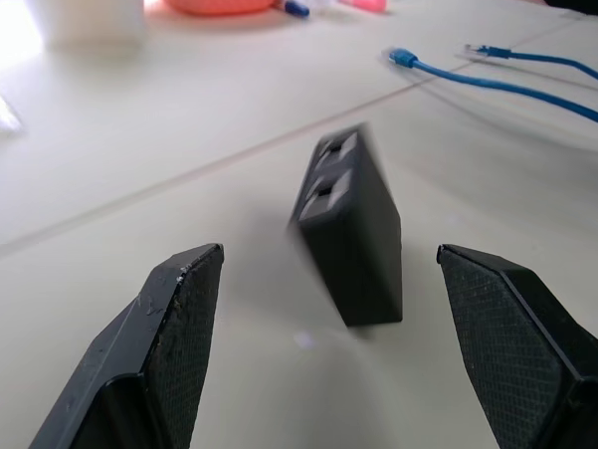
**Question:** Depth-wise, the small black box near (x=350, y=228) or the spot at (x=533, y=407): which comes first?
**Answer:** The spot at (x=533, y=407).

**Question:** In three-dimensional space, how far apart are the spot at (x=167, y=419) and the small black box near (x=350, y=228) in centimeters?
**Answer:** ~6.2 centimetres.

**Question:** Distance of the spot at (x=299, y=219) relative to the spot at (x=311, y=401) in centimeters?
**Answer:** ~4.8 centimetres.

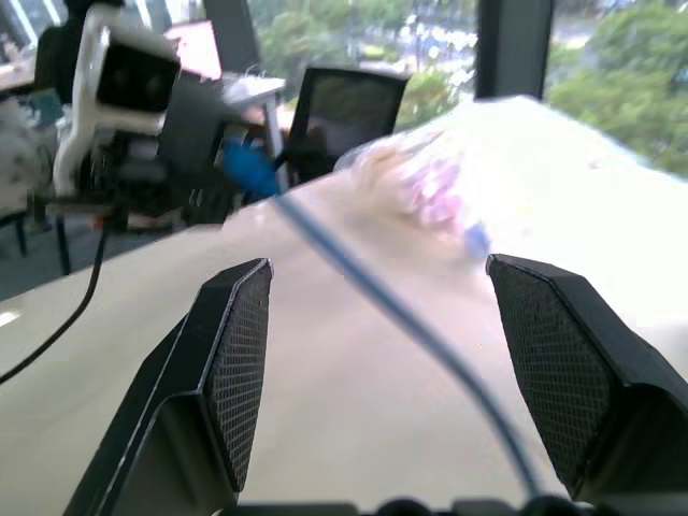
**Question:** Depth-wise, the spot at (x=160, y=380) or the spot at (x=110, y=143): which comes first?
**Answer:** The spot at (x=160, y=380).

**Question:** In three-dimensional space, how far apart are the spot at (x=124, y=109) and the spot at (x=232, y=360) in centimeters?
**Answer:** ~18.8 centimetres.

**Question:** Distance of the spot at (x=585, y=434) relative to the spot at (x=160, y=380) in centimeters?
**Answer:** ~6.5 centimetres.

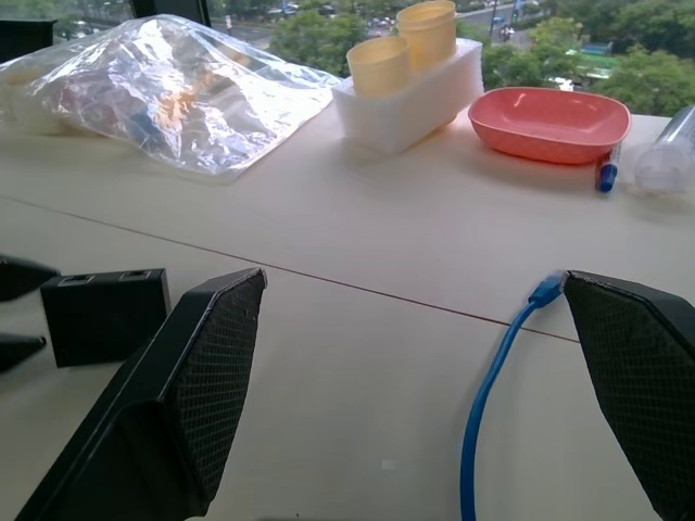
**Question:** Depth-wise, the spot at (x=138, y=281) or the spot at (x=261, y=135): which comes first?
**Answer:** The spot at (x=138, y=281).

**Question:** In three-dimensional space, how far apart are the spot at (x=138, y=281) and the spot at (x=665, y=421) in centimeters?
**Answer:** ~21.1 centimetres.

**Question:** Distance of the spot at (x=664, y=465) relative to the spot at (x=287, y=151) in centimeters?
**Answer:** ~42.1 centimetres.

